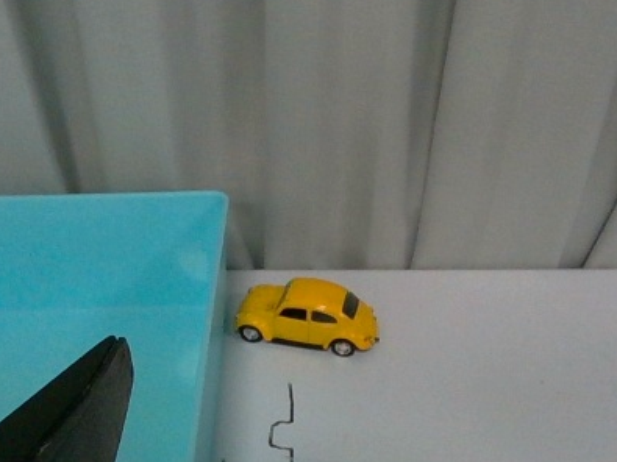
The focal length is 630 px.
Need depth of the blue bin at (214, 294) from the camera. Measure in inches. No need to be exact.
Measured from the camera, the blue bin at (214, 294) is 14 inches away.

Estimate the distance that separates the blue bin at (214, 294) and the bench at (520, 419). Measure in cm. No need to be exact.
Between the blue bin at (214, 294) and the bench at (520, 419), the distance is 22 centimeters.

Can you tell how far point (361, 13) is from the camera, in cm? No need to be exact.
The camera sees point (361, 13) at a depth of 41 centimeters.

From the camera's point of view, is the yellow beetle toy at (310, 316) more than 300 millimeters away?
yes

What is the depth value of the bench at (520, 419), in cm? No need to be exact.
Seen from the camera, the bench at (520, 419) lies at a depth of 42 centimeters.

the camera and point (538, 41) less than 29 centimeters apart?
no

